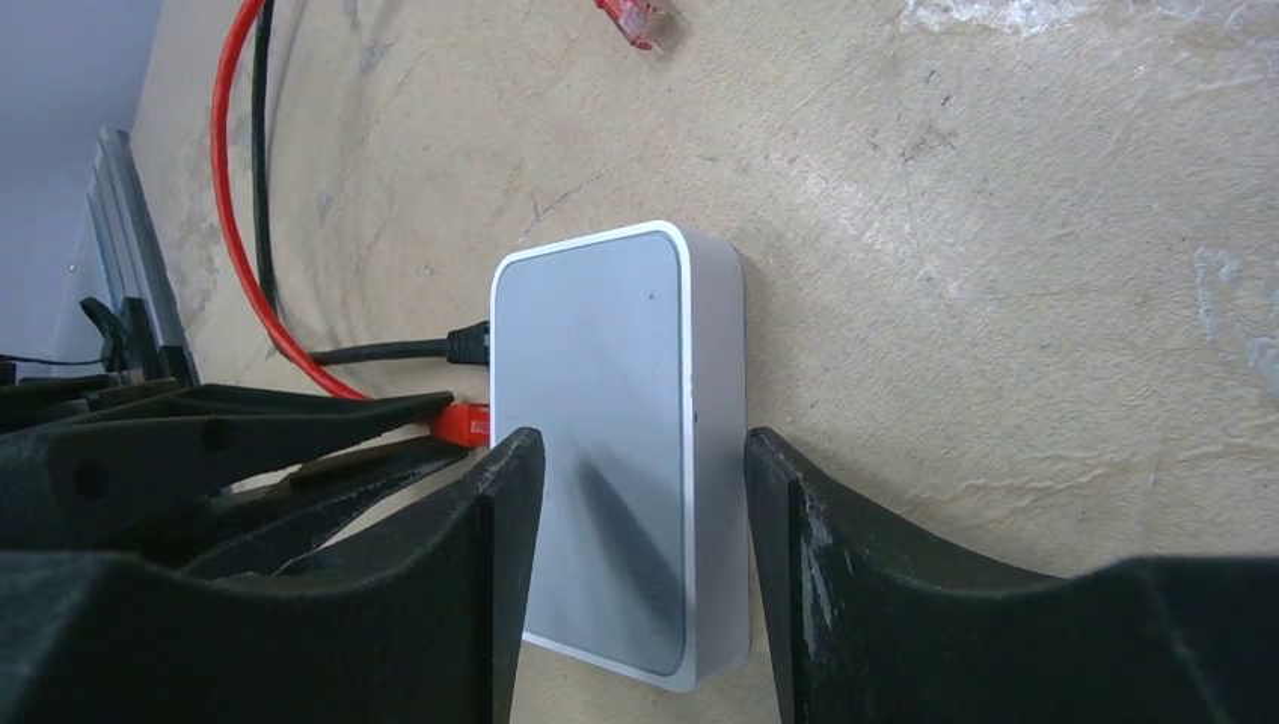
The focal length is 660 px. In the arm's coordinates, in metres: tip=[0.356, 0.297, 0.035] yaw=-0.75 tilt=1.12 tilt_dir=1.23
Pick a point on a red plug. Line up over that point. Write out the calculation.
Red plug: pixel (459, 424)
Spot straight below the gripper: (643, 487)
Offset right in the picture ~ -0.080 m
Offset up in the picture ~ 0.018 m
Picture right, in the arm's axes = (cos(yaw), sin(yaw)) = (cos(-0.75), sin(-0.75)) = (0.732, -0.682)
Picture up, in the arm's axes = (-sin(yaw), cos(yaw)) = (0.682, 0.732)
Move = offset right * picture right + offset up * picture up = -0.080 * (0.732, -0.682) + 0.018 * (0.682, 0.732) = (-0.046, 0.068) m
Target = tip + move = (0.356, 0.297) + (-0.046, 0.068) = (0.310, 0.365) m
Length of the move = sqrt((-0.046)**2 + 0.068**2) = 0.082 m
Lined up before the move (within 0.02 m)? 0.082 >= 0.02, so no
